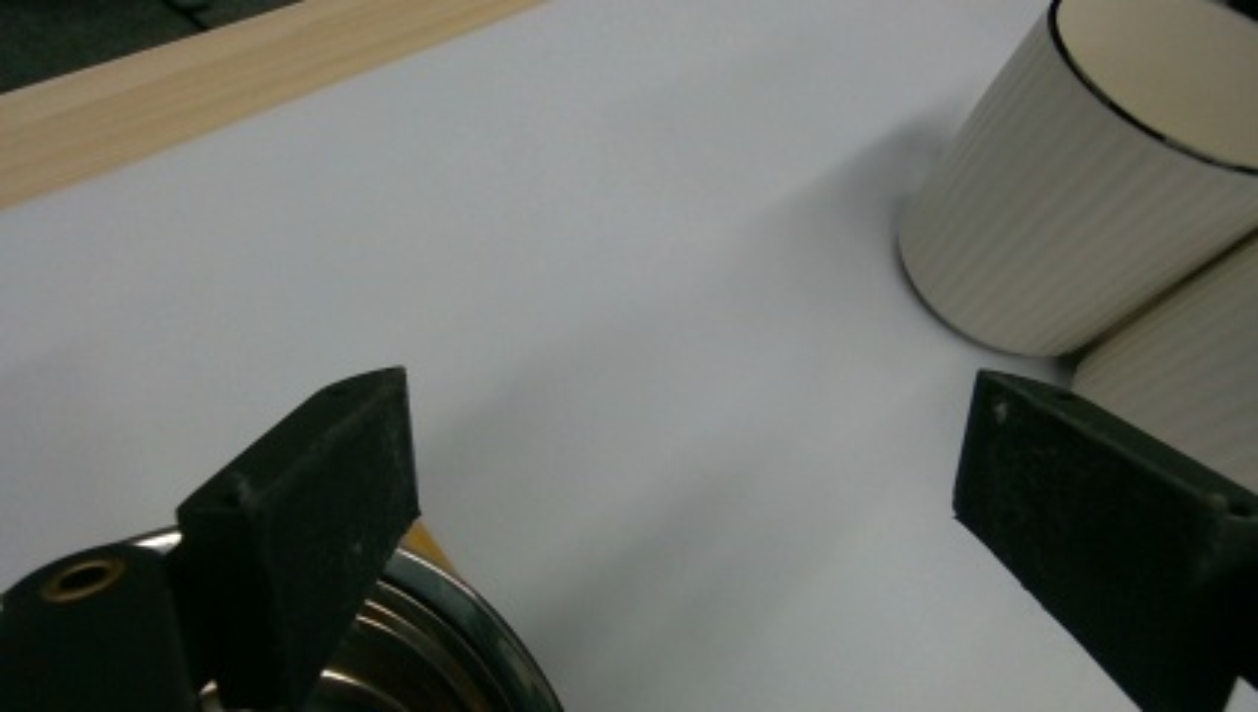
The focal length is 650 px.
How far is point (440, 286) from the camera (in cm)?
22.4
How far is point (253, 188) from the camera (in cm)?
23.4
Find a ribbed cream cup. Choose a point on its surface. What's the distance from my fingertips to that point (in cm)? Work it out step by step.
Where the fingertips would meet: at (683, 398), depth ≈ 11.4 cm
Ribbed cream cup: at (1084, 200), depth ≈ 17.8 cm
Ahead = object depth - fingertip depth = 17.8 - 11.4 = 6.4 cm
Right of the fingertips ≈ 11.8 cm
Down from the fingertips ≈ -5.1 cm
Distance = √(ahead² + right² + down²) = √(6.4² + 11.8² + (-5.1)²) = 14.4 cm
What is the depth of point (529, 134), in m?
0.266
